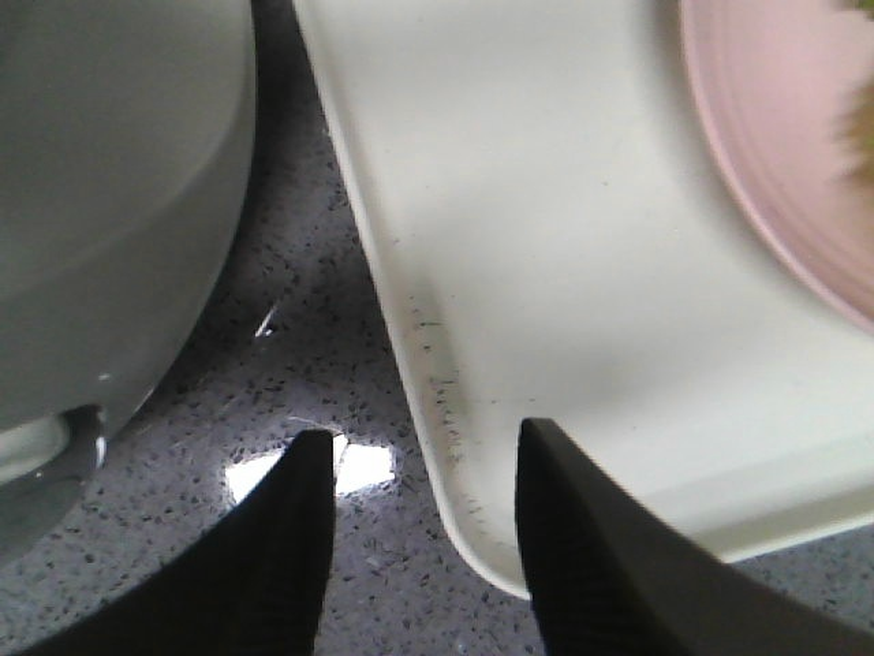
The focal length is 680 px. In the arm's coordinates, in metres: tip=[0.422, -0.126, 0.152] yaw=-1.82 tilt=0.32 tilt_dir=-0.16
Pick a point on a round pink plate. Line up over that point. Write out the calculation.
Round pink plate: at (779, 69)
Spot straight below the gripper: (423, 392)
Error right in the picture ≈ 0.099 m
Error up in the picture ≈ 0.092 m
Picture right, in the arm's axes = (cos(yaw), sin(yaw)) = (cos(-1.82), sin(-1.82)) = (-0.247, -0.969)
Picture up, in the arm's axes = (-sin(yaw), cos(yaw)) = (0.969, -0.247)
Move = error right · picture right + error up · picture up = 0.099 · (-0.247, -0.969) + 0.092 · (0.969, -0.247) = (0.065, -0.119) m
Goal = tip + move = (0.422, -0.126) + (0.065, -0.119) = (0.487, -0.245) m
Length of the move = √(0.065² + (-0.119)²) = 0.136 m
Lined up before the move (within 0.02 m)? 0.136 ≥ 0.02, so no
